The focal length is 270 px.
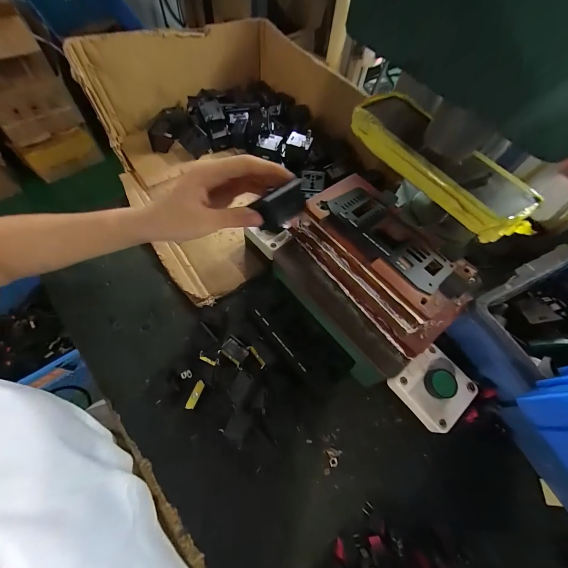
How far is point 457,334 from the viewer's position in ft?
1.077

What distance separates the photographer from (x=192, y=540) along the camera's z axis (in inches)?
10.17

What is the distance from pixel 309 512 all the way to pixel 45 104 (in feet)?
4.903

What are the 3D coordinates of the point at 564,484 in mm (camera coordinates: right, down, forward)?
(287, 206, 278)

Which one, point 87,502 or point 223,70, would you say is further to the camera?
point 223,70

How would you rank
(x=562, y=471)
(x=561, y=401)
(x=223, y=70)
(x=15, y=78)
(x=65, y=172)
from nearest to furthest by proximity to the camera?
(x=561, y=401)
(x=562, y=471)
(x=223, y=70)
(x=15, y=78)
(x=65, y=172)

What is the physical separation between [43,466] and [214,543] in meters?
0.176

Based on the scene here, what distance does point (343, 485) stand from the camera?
0.939ft

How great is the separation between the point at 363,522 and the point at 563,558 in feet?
0.627

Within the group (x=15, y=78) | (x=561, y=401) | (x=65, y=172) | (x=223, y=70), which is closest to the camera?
(x=561, y=401)

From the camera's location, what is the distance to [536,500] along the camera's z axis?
28.9cm

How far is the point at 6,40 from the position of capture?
82.2 centimetres

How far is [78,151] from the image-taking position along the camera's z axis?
1203 mm

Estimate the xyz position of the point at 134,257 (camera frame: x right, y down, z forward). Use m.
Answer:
(-0.211, -0.038, 0.382)

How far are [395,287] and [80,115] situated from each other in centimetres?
143.5

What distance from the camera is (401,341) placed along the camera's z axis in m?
0.283

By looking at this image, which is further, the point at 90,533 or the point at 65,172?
the point at 65,172

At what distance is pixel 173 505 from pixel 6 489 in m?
0.162

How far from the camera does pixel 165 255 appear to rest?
15.31 inches

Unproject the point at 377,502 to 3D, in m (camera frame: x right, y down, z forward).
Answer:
(0.095, 0.223, 0.277)

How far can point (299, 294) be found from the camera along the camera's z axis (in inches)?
13.16

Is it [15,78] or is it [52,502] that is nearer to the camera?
[52,502]

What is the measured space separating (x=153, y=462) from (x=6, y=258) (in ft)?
0.833
